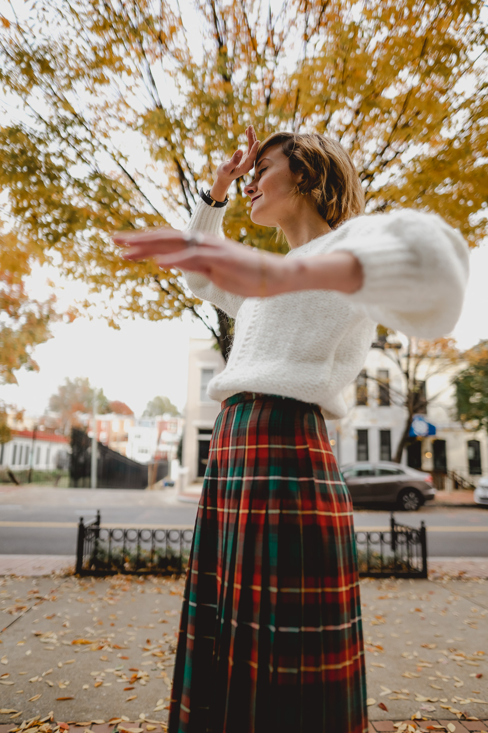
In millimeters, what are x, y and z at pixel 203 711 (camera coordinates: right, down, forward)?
(-94, 795, 1040)

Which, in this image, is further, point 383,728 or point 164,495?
point 164,495

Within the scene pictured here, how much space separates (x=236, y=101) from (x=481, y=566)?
7452mm

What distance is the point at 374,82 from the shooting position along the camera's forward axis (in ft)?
11.6

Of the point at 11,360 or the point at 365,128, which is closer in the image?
the point at 365,128

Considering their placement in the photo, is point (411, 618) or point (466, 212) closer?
point (466, 212)

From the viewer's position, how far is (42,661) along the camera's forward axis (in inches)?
130

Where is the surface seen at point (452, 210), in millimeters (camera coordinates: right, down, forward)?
(1755, -1317, 3801)

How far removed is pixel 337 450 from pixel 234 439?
21.1m

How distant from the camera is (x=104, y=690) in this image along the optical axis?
2.92 meters

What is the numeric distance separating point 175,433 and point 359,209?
186 ft

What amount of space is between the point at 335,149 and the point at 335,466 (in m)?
0.87

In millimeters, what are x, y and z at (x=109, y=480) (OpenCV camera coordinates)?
(-6381, 5408, 21375)

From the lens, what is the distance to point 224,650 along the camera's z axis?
984 mm

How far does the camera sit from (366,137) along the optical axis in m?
4.21

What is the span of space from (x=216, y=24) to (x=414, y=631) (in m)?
5.66

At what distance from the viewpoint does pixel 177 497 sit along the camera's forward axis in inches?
651

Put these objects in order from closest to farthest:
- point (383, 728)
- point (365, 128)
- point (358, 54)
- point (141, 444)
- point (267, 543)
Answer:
point (267, 543) → point (383, 728) → point (358, 54) → point (365, 128) → point (141, 444)

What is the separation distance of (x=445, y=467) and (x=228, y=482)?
23.6 m

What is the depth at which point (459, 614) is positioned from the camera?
4793 mm

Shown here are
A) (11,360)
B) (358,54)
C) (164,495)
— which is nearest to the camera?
(358,54)

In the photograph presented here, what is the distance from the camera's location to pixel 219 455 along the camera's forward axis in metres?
1.16

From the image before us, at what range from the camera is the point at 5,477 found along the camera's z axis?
2122cm
